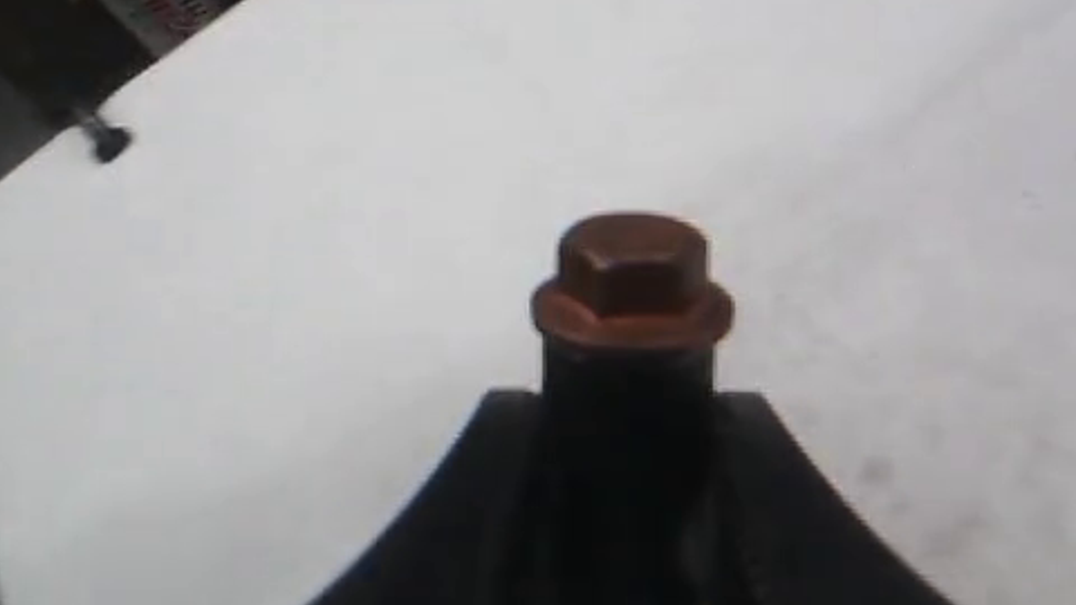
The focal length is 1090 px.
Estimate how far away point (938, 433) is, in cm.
34.1
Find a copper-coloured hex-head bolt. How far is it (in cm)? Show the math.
Pixel: (631, 287)
Edges: (545, 282), (711, 282)
Span in the image = 711 - 545 = 166 px
Physical span ≈ 1.7 cm
Depth = focal length * physical span / span in the image = 1090 * 1.7 / 166 = 11.2 cm
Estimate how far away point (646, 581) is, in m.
0.109
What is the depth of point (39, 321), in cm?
55.6
